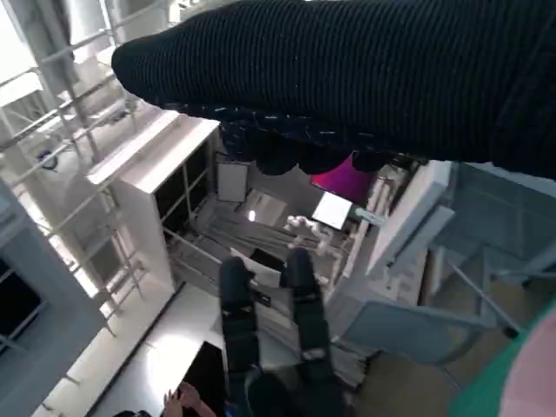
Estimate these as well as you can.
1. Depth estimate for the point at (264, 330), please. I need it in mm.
The depth is 4201 millimeters.
